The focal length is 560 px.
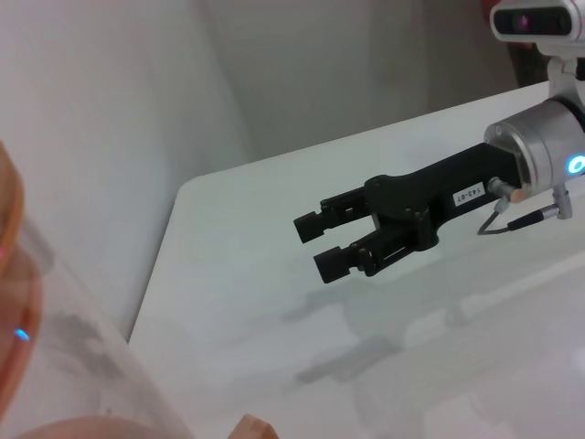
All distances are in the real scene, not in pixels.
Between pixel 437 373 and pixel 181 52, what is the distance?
565mm

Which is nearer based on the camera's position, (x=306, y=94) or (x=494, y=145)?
(x=494, y=145)

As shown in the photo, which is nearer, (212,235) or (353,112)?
(212,235)

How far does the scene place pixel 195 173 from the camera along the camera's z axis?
28.93 inches

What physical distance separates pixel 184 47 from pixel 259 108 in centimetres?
18.4

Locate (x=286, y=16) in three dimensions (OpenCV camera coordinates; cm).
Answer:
(0.1, -30.8, 84.1)

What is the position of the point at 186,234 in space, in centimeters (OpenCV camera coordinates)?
(-10.4, 1.4, 58.4)

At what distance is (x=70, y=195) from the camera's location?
46.4 cm

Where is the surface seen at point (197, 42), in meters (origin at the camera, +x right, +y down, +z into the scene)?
(-0.128, -0.261, 0.815)

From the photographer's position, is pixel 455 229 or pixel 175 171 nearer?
pixel 455 229

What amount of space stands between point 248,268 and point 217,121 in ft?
1.319

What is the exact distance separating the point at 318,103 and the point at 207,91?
20.2 cm

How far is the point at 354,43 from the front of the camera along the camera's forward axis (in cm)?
88.6

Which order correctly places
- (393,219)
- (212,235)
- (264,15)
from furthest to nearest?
1. (264,15)
2. (212,235)
3. (393,219)

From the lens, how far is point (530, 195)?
1.136 feet

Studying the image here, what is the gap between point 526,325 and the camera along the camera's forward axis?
37.3 cm

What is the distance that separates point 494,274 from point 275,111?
23.07 inches

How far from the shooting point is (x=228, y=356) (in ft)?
1.417

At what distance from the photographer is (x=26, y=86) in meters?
0.433

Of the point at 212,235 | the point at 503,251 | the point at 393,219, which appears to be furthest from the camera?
the point at 212,235

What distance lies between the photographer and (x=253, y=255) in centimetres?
51.9

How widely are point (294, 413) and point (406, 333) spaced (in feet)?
0.317

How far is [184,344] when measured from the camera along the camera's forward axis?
45.7 cm
